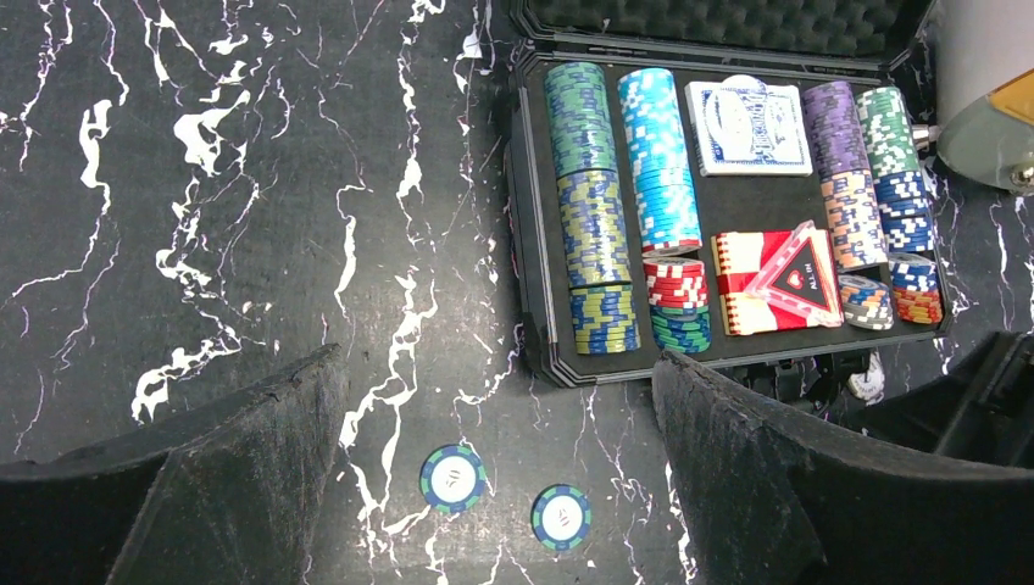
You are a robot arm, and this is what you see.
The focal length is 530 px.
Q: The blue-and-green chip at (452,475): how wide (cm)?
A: 4 centimeters.
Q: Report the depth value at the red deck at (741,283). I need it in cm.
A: 33 centimeters.
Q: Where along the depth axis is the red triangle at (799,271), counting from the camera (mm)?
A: 336 millimeters.
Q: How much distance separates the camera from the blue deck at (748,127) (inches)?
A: 14 inches.
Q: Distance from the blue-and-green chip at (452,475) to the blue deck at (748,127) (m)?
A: 0.30 meters.
